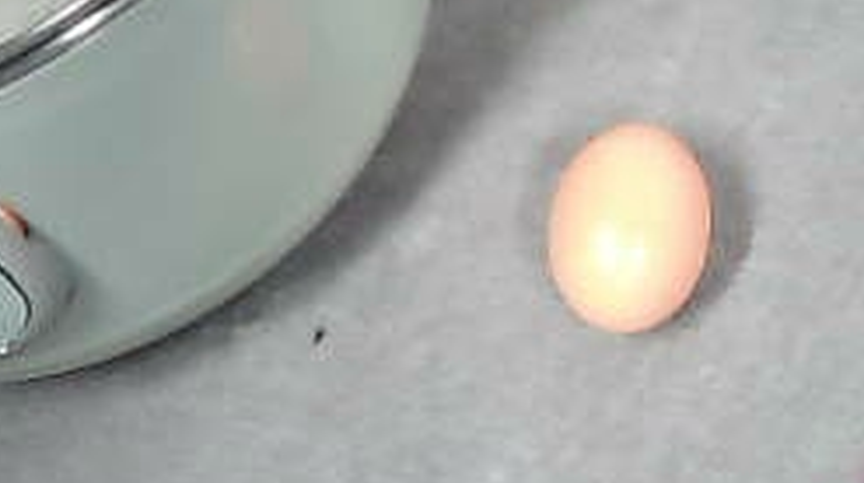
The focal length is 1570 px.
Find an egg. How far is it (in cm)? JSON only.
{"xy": [627, 229], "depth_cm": 40.5}
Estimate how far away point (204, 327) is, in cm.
45.3
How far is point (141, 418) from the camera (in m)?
0.442
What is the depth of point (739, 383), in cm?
41.5
